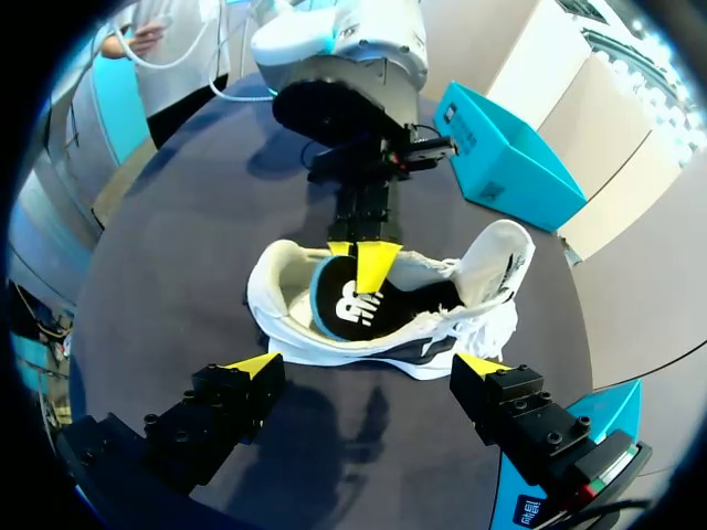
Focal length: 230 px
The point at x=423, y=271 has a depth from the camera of 18.3 cm.
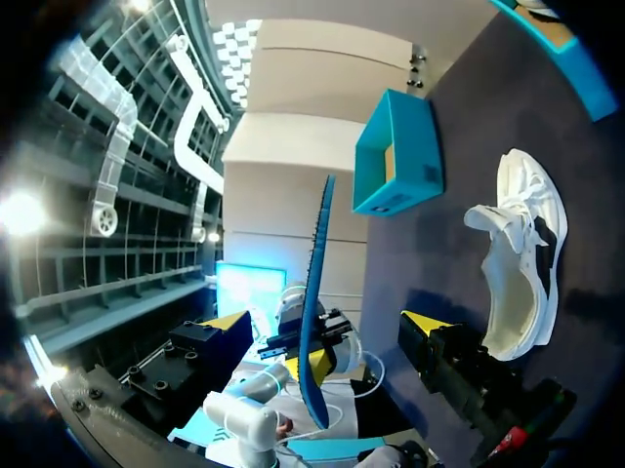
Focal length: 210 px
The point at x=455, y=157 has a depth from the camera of 38.2 cm.
